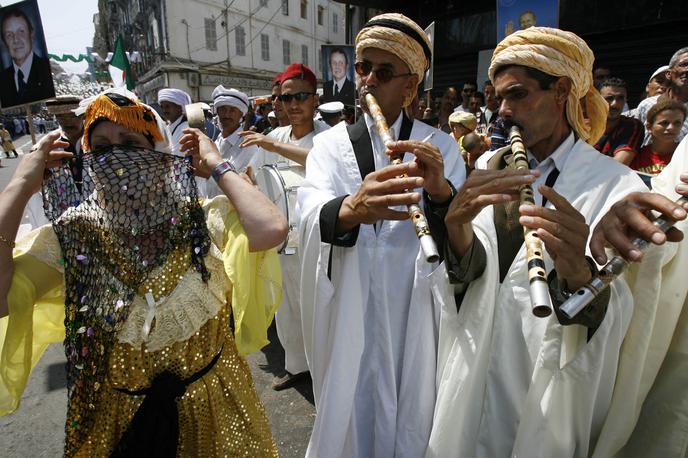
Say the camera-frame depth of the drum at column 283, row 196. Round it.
The camera is 190 cm from the drum at column 283, row 196.
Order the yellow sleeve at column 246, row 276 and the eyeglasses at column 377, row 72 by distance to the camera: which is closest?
The yellow sleeve, it seems.
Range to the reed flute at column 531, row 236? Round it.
About 97 cm from the camera.
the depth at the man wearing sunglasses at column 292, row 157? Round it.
The camera is 215 cm from the man wearing sunglasses at column 292, row 157.
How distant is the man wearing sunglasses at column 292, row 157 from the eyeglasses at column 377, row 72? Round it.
I get 82 cm.
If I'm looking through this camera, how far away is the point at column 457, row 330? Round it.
Roughly 117 cm.
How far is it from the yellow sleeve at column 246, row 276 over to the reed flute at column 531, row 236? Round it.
About 66 cm, straight-line.
